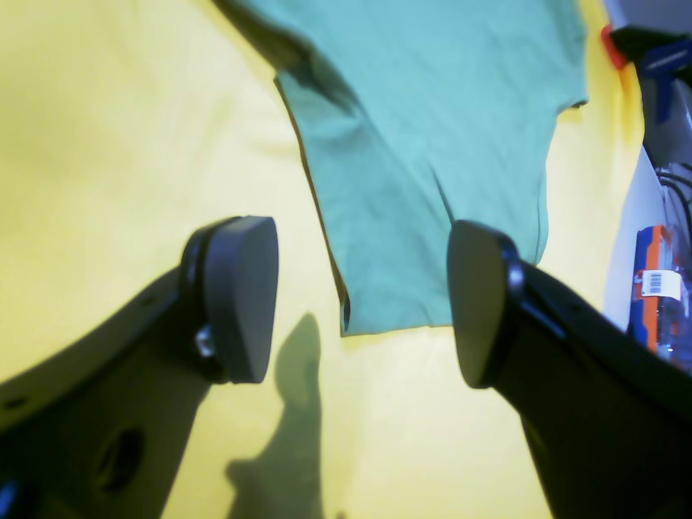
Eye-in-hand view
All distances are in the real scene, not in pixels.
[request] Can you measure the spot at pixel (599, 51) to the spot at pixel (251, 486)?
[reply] Straight line: 23.9 inches.
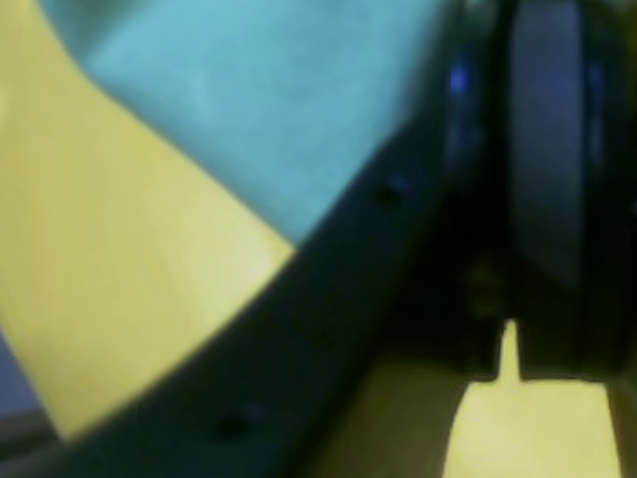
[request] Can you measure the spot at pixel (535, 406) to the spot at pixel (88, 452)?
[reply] Straight line: 3.6 inches.
